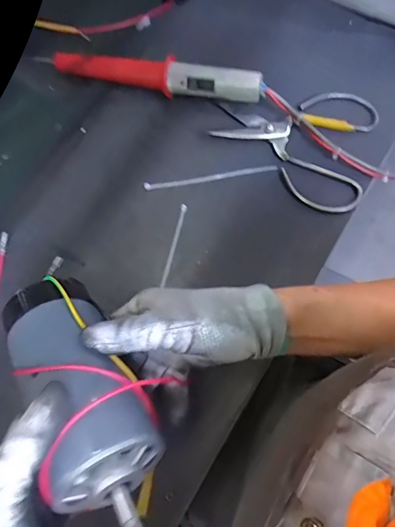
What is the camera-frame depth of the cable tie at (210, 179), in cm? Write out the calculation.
Edge pixels: (143, 187), (278, 168)
Actual span across the view: about 15.2 cm
Span in the image = sqrt((278 - 143)^2 + (187 - 168)^2) = 136 px
Focal length: about 390 px
Distance from the camera = focal length * actual span / span in the image = 390 * 15.2 / 136 = 43.6 cm
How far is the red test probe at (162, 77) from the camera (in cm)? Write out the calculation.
Edge pixels: (33, 58), (258, 100)
Actual span across the view: about 26.6 cm
Span in the image = sqrt((258 - 33)^2 + (100 - 58)^2) = 229 px
Distance from the camera = focal length * actual span / span in the image = 390 * 26.6 / 229 = 45.3 cm
